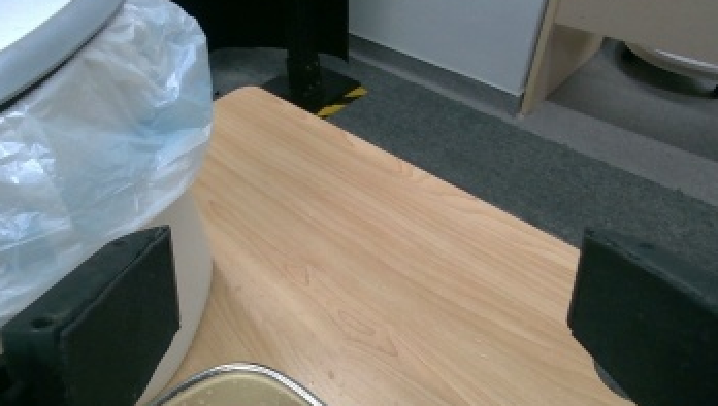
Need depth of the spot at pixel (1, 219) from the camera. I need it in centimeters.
Roughly 15.4 cm from the viewpoint.
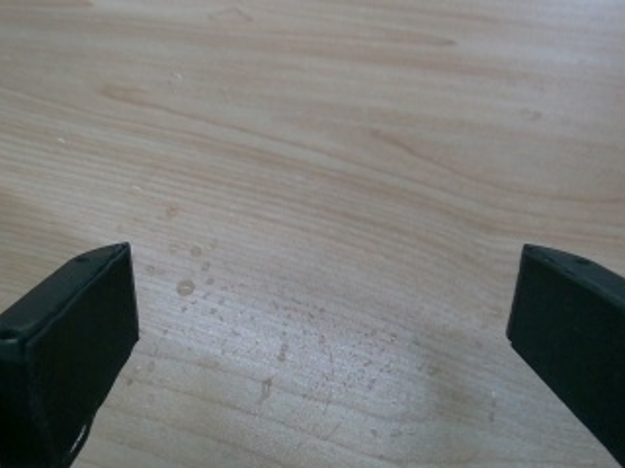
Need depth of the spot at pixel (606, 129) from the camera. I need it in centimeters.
Roughly 16.6 cm from the viewpoint.
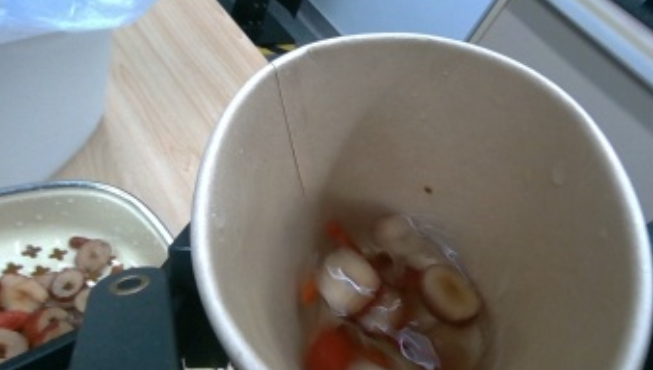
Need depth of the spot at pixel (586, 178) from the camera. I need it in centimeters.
Roughly 7.6 cm from the viewpoint.
